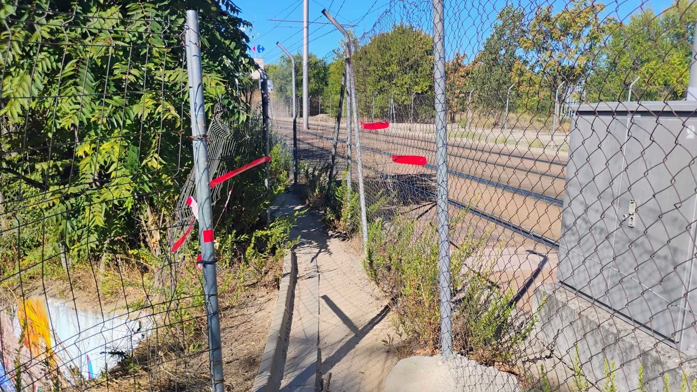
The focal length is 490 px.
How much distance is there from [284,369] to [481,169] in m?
8.86

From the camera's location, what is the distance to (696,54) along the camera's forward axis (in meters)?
1.83

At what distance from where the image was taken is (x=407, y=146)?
17.0 ft

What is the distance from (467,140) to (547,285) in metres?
1.14

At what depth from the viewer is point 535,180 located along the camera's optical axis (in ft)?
38.0

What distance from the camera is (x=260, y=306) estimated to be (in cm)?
513

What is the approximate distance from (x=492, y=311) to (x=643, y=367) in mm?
925

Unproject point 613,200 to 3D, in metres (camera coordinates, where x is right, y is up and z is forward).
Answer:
(1.43, -0.02, 2.68)

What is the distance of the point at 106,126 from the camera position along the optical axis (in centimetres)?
426

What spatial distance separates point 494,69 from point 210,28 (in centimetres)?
321

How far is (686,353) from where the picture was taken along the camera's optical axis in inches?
94.3

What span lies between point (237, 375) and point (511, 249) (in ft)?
12.2

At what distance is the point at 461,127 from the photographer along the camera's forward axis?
3529mm

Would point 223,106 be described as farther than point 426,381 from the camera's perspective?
Yes

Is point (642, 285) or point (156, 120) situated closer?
point (642, 285)

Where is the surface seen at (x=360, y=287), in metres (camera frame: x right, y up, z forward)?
(0.14, -1.03, 5.58)

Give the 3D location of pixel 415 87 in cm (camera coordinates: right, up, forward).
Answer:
(61, 100, 454)

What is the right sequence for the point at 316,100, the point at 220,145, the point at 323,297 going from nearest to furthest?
the point at 220,145 → the point at 323,297 → the point at 316,100

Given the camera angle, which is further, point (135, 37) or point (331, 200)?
point (331, 200)

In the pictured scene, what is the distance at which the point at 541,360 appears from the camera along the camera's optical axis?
3.20 m

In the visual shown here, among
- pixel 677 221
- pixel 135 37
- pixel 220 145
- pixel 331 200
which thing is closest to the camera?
pixel 677 221

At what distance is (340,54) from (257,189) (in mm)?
3094

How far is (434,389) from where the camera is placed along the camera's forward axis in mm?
3246
